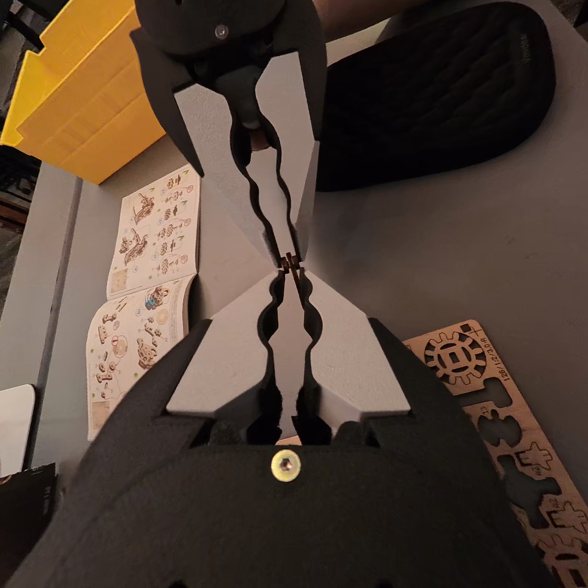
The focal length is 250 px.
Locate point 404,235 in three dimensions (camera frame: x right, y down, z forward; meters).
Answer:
(0.080, -0.043, 0.178)

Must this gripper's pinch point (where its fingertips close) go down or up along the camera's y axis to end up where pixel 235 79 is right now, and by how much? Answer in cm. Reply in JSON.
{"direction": "up", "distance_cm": 10.7}

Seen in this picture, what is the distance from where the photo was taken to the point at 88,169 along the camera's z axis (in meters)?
0.363

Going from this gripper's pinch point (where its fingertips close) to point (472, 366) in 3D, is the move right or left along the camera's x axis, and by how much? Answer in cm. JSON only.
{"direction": "right", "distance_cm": 10.3}

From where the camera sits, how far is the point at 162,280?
0.269m

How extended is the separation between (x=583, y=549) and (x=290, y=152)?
22.8 cm

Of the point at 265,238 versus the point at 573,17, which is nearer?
the point at 265,238

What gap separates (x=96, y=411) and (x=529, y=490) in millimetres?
347

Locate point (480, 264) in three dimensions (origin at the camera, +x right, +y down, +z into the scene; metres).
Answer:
(0.117, -0.019, 0.155)

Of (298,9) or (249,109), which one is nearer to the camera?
(298,9)

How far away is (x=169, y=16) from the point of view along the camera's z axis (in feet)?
0.379

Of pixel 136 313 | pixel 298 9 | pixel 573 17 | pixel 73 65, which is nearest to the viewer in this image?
pixel 298 9

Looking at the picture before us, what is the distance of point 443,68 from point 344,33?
88mm

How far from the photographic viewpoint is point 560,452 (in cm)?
12.1

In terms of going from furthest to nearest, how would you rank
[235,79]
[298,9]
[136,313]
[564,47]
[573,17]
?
1. [573,17]
2. [136,313]
3. [564,47]
4. [235,79]
5. [298,9]

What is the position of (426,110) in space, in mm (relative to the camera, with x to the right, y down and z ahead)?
(94, -130, 175)

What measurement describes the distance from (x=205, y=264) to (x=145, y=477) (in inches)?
8.78

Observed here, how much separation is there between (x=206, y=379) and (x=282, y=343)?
12.4 centimetres

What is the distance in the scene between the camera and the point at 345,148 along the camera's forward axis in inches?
7.65

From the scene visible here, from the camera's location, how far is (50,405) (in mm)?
297

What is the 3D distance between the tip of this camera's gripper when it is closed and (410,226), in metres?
0.095

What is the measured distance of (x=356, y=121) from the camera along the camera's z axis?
196 mm

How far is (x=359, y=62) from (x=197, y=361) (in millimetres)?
269

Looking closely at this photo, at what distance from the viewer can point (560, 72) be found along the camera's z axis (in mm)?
163

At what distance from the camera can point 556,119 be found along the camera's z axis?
15.7 cm

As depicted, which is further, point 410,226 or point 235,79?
point 410,226

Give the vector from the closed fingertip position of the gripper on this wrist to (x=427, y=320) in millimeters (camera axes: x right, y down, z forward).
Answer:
(86, 31, 6)
